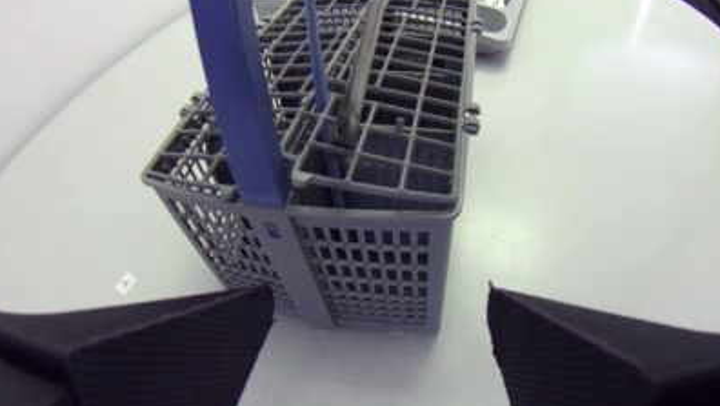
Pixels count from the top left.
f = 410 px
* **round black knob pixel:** not in frame
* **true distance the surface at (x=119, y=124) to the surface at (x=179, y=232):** 0.22 m
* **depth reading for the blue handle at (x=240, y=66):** 0.12 m
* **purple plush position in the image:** purple plush not found
